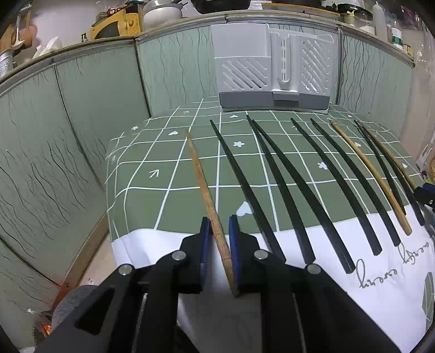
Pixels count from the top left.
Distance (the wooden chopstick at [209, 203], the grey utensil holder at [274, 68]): 0.276 m
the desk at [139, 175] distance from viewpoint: 0.185 m
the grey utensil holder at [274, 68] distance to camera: 0.263 m
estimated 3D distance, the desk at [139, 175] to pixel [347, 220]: 0.217 m
